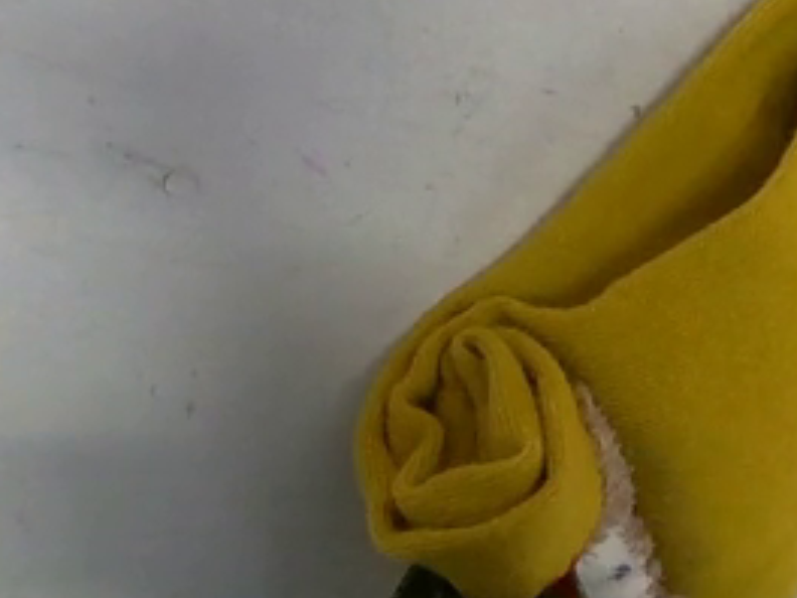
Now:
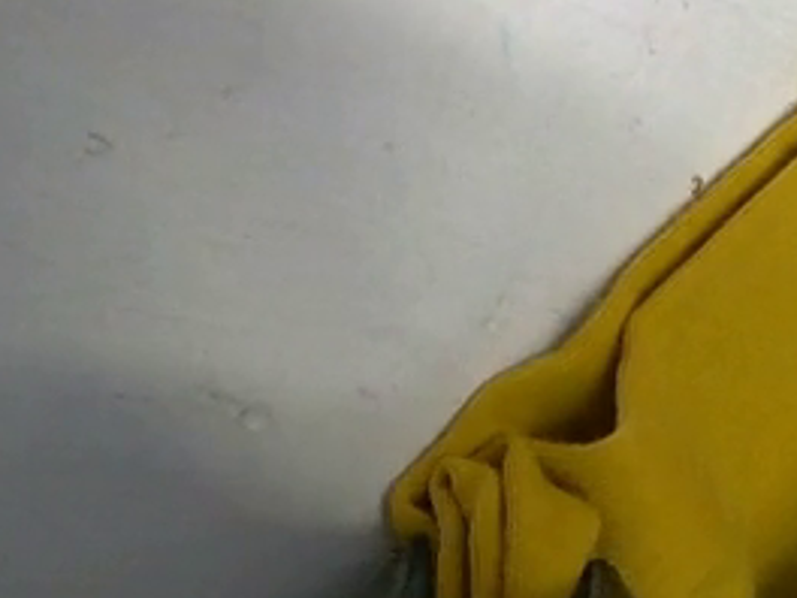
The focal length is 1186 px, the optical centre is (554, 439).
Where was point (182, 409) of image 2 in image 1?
[93, 168]
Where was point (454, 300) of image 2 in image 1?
[417, 72]
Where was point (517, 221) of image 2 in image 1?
out of view
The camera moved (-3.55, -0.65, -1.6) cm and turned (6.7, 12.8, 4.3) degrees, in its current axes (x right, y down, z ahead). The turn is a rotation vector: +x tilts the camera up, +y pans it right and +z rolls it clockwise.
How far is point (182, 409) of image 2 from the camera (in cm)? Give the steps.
Match in image 1: (93, 168)
Lens distortion: small
Without the rotation = (93, 168) rotated by (-6.7, -12.8, -4.3) degrees = (-251, 336)
Parallax in x = -251 - 182 = -433 px
Pixels from centre = -251 - 554 = -805 px
Depth = (focal length × move right - pixels from centre × move ahead) / parallax = (1186 × (-3.55) - (-805) × (-1.6)) / (-433) = (-4210.3 - 1288) / (-433) = -5498.3 / (-433) = 12.7 cm
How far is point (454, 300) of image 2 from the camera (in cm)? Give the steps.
Match in image 1: (417, 72)
Lens distortion: small
Without the rotation = (417, 72) rotated by (-6.7, -12.8, -4.3) degrees = (121, 226)
Parallax in x = 121 - 454 = -333 px
Pixels from centre = 121 - 554 = -433 px
Depth = (focal length × move right - pixels from centre × move ahead) / parallax = (1186 × (-3.55) - (-433) × (-1.6)) / (-333) = (-4210.3 - 692.8) / (-333) = -4903.1 / (-333) = 14.7 cm
